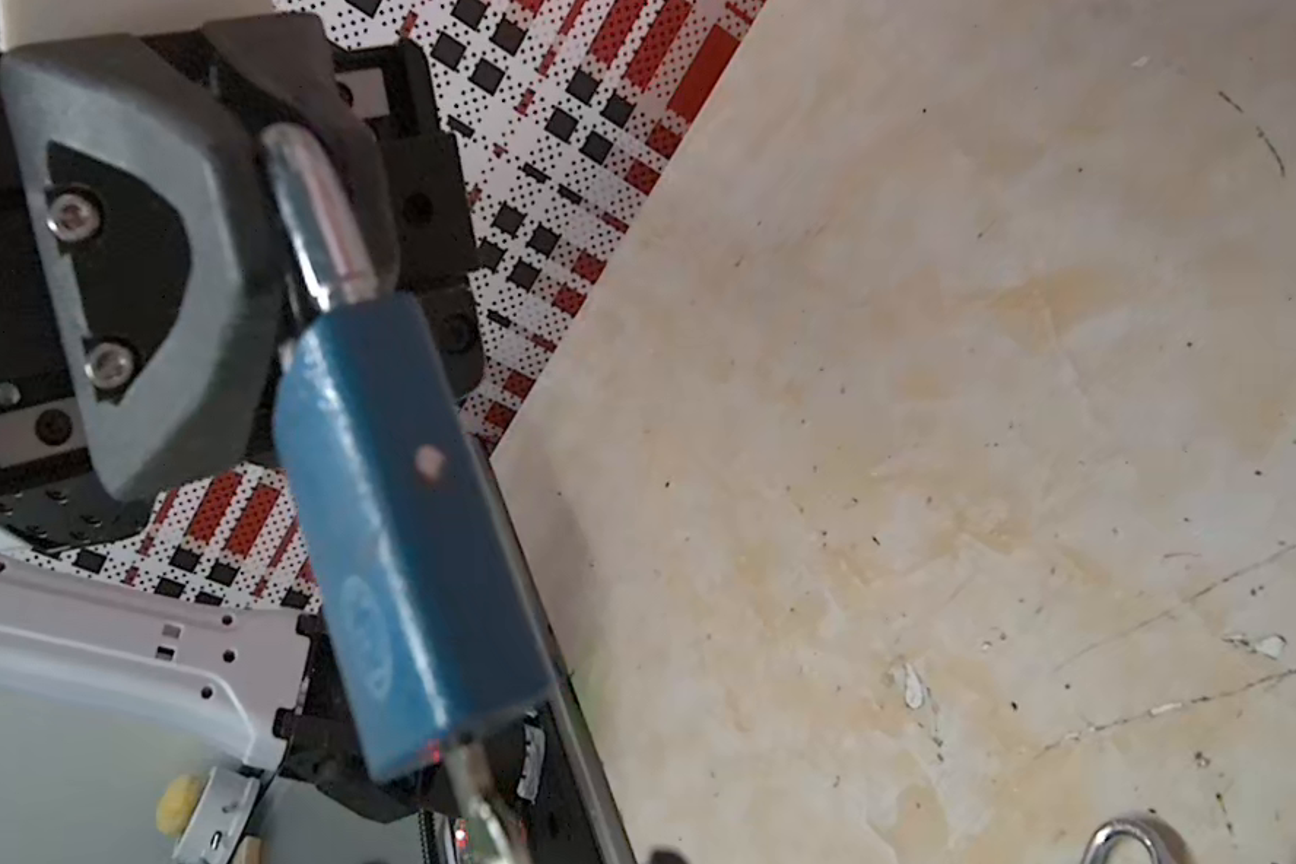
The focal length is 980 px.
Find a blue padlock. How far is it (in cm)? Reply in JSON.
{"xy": [364, 394], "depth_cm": 7.7}
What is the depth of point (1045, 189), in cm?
40.7
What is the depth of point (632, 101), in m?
0.754
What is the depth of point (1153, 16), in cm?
39.4
